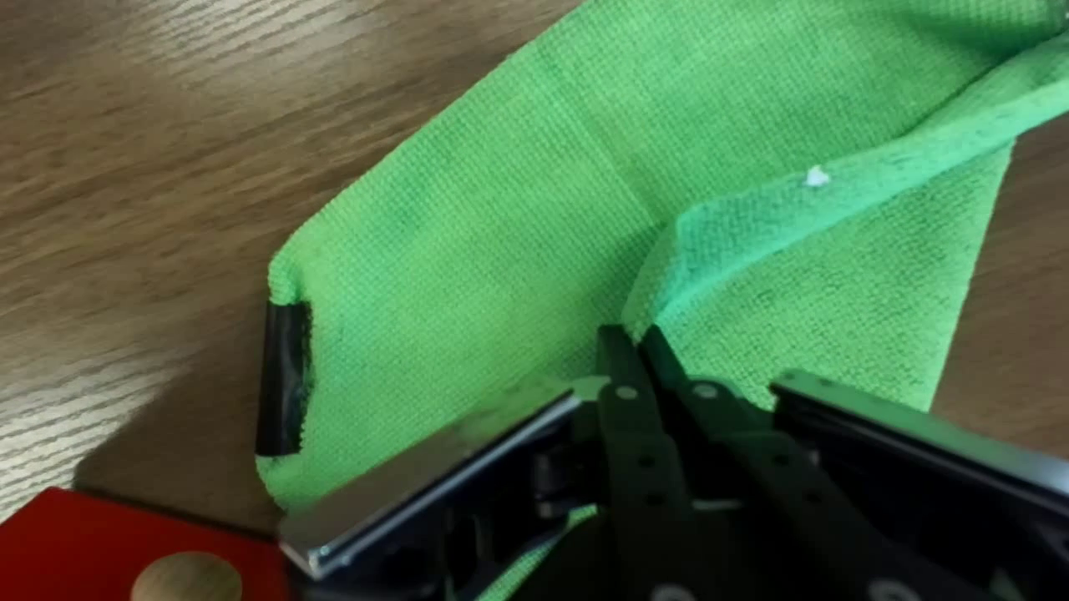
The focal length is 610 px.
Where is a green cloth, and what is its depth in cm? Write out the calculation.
Pixel: (595, 199)
Endpoints: (269, 281), (1005, 165)
Size in the image = sqrt((1005 - 269)^2 + (281 - 165)^2) = 745 px
Real size: about 21.5 cm
Depth = focal length * real size / size in the image = 610 * 21.5 / 745 = 17.6 cm
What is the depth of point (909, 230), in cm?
18.1
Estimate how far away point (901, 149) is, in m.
0.162
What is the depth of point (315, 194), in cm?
17.7
